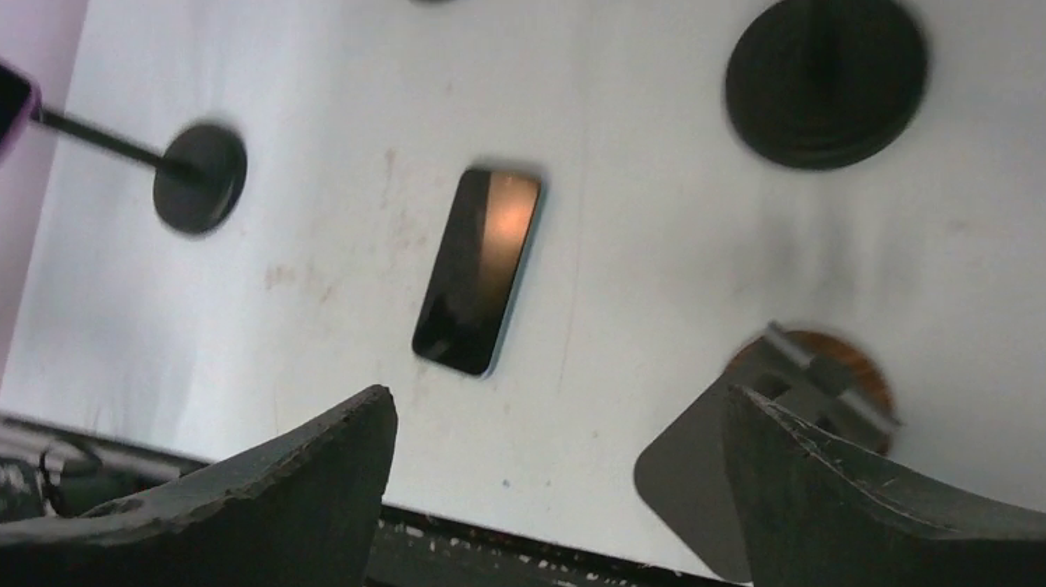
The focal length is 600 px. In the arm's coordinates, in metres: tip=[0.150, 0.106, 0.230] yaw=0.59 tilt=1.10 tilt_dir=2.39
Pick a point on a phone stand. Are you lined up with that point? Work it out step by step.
Phone stand: at (825, 73)
Where the gripper would land if lowered straight down: (677, 415)
Gap right in the image ≈ 0.075 m
Gap up in the image ≈ 0.194 m
Image right, in the arm's axes = (cos(yaw), sin(yaw)) = (cos(0.59), sin(0.59)) = (0.831, 0.556)
Image up, in the arm's axes = (-sin(yaw), cos(yaw)) = (-0.556, 0.831)
Move = gap right × image right + gap up × image up = 0.075 × (0.831, 0.556) + 0.194 × (-0.556, 0.831) = (-0.046, 0.203) m
New position = tip + move = (0.150, 0.106) + (-0.046, 0.203) = (0.104, 0.309) m
Distance to move = √((-0.046)² + 0.203²) = 0.208 m
Lined up (within 0.02 m)? 0.208 ≥ 0.02, so no
